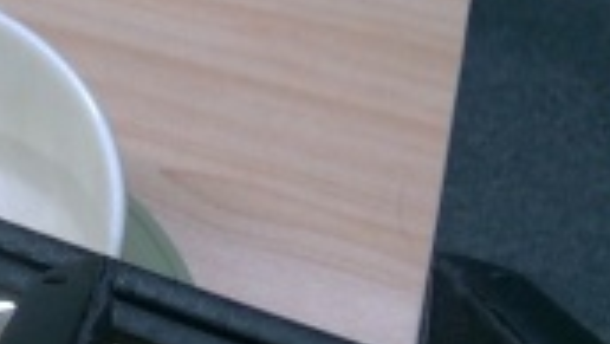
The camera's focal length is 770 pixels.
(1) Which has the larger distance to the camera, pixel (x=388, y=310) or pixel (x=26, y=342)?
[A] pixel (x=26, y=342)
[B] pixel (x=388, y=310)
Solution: [B]
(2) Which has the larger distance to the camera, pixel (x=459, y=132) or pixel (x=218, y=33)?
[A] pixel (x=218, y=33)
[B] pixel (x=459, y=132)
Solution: [B]
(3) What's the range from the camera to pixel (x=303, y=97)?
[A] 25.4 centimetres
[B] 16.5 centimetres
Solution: [A]
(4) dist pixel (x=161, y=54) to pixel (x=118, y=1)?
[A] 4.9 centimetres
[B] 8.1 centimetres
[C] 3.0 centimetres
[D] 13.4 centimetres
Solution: [C]
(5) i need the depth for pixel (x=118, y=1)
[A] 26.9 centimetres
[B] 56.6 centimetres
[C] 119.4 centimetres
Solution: [A]
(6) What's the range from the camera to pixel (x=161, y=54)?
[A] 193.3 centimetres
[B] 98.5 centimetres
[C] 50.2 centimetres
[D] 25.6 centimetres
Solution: [D]
